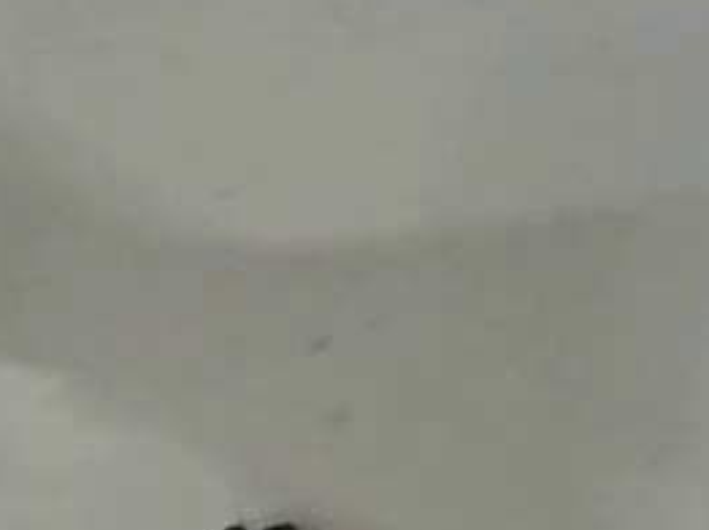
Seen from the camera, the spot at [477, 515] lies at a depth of 12.7 inches.
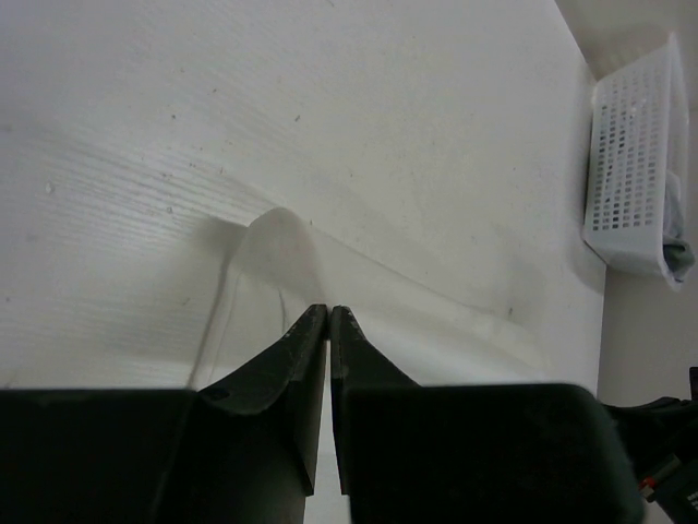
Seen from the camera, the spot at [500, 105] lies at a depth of 17.7 inches.
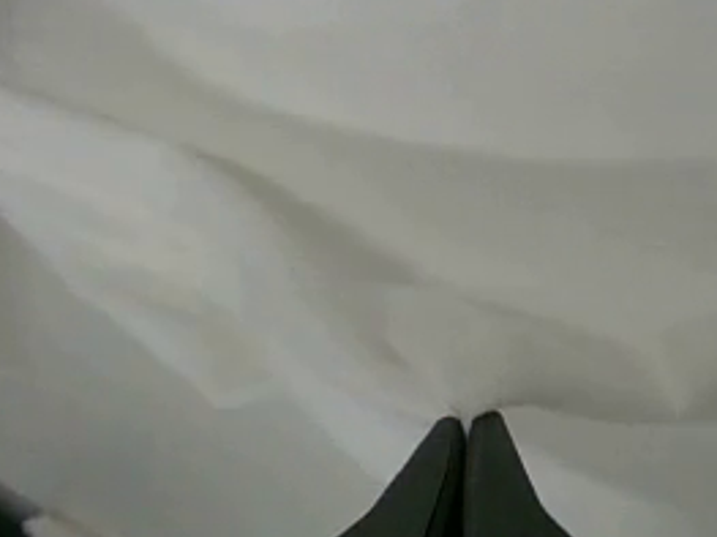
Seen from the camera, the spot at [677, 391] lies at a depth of 7.9 inches.
